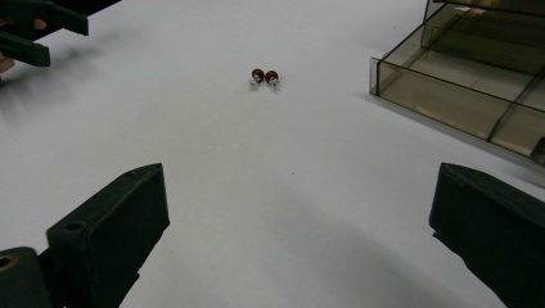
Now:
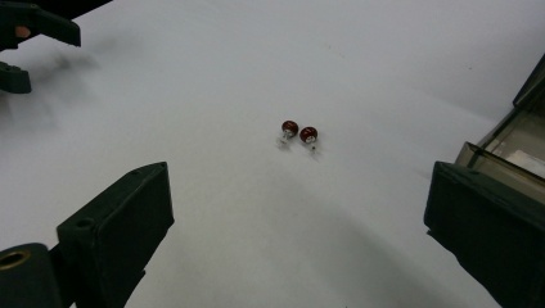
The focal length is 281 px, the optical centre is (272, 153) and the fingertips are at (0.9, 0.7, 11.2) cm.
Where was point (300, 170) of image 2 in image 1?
[266, 104]
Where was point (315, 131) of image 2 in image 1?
[276, 74]
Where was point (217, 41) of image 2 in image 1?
[202, 27]
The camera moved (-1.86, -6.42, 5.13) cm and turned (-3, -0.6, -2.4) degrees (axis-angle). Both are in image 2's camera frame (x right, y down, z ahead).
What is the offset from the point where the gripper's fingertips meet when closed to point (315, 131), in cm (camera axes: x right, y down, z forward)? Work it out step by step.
Same point in image 1: (276, 74)
Lens distortion: small
Corrected for the turn = (276, 74) rotated by (3, 0.6, 2.4) degrees = (283, 58)
Disparity in y = 58 - 131 = -73 px
Pixels from centre = 58 - 153 = -95 px
Depth = (focal length * move down - pixels from centre * move ahead) / disparity = (281 * (-6.42) - (-95) * 5.13) / (-73) = (-1804.02 - (-487.35)) / (-73) = -1316.67 / (-73) = 18.0 cm
Right of the camera = (x - centre x) * depth / focal length = (315 - 272) * 18.0 / 281 = 2.8 cm
Down from the camera = (y - centre y) * depth / focal length = (131 - 153) * 18.0 / 281 = -1.4 cm
Offset = (right, down, depth) - fingertips = (2.8, -1.4, 18.0) - (0.9, 0.7, 11.2) = (1.9, -2.1, 6.8) cm
Between the fingers? no
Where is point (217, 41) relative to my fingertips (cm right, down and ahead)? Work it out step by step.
Same point in image 1: (202, 27)
Lens distortion: small
Corrected for the turn = (202, 27) rotated by (3, 0.6, 2.4) degrees = (209, 6)
Disparity in y = 6 - 41 = -35 px
Pixels from centre = 6 - 153 = -147 px
Depth = (focal length * move down - pixels from centre * move ahead) / disparity = (281 * (-6.42) - (-147) * 5.13) / (-35) = (-1804.02 - (-754.11)) / (-35) = -1049.91 / (-35) = 30.0 cm
Right of the camera: about -5.8 cm
Down from the camera: about -12.1 cm
Offset = (right, down, depth) - fingertips = (-5.8, -12.1, 30.0) - (0.9, 0.7, 11.2) = (-6.7, -12.8, 18.8) cm
Between the fingers? no
